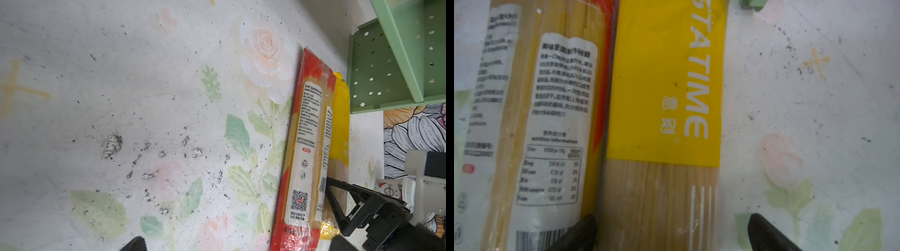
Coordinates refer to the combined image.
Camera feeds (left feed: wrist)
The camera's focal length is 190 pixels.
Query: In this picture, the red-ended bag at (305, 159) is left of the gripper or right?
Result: right
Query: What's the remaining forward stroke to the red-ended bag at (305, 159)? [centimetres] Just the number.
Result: 15.9
